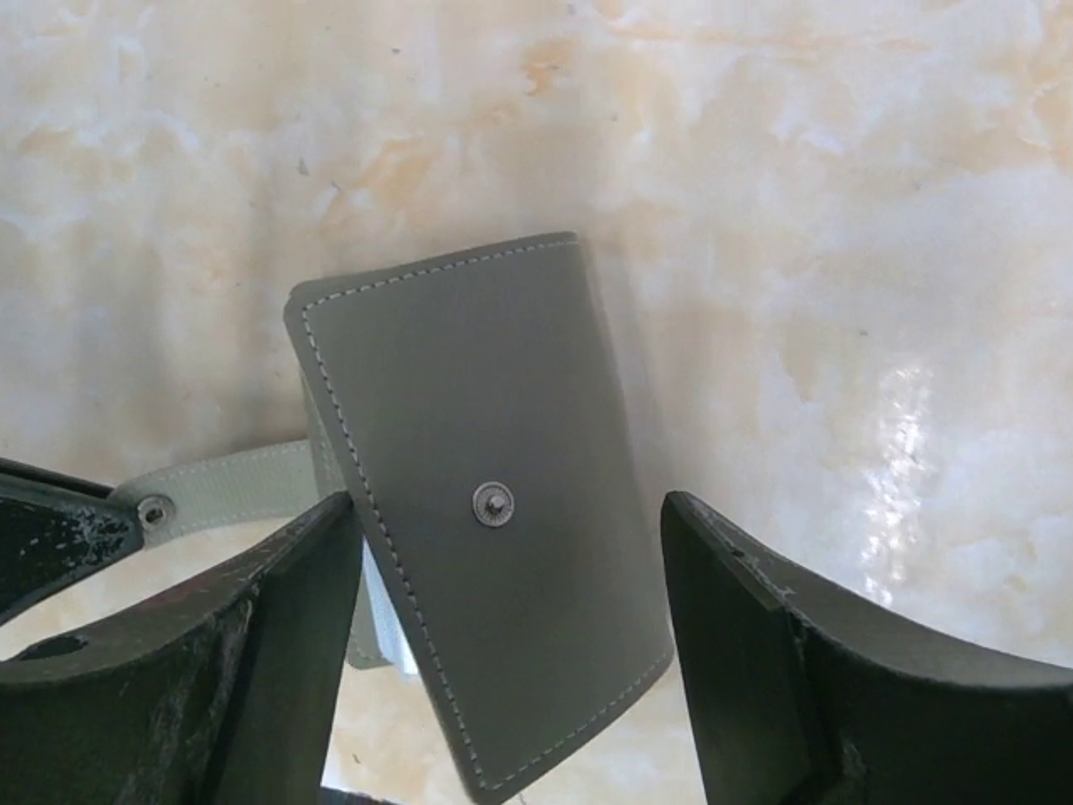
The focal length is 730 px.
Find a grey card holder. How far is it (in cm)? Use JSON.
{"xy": [450, 344], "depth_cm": 15.1}
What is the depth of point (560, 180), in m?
0.188
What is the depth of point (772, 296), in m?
0.179
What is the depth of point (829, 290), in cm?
17.7
